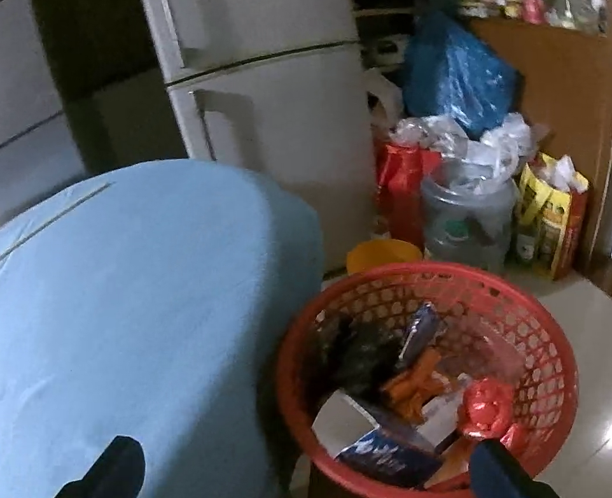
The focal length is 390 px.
- How much extra distance from the camera does the point at x=100, y=271 have compared with the point at x=484, y=459?
a) 17.7 centimetres
b) 29.4 centimetres
- b) 29.4 centimetres
- How far is the point at x=359, y=53 from where the picture was taken?
a) 97.1 centimetres
b) 53.8 centimetres
- a) 97.1 centimetres
- Going by depth from the camera, is the point at x=487, y=392 the nearer one relative to the point at x=51, y=280?
a) Yes
b) No
- a) Yes
- distance camera the point at x=228, y=132
a) 53.7 centimetres
b) 93.4 centimetres
c) 162.5 centimetres
- b) 93.4 centimetres
- Camera-to-point at x=34, y=372 range?
a) 46.0 centimetres
b) 80.0 centimetres
c) 139.2 centimetres
d) 26.5 centimetres
- d) 26.5 centimetres
- need distance the point at x=100, y=271 to the point at x=228, y=132
a) 14.2 centimetres
b) 134.1 centimetres
c) 30.0 centimetres
d) 63.4 centimetres
- d) 63.4 centimetres
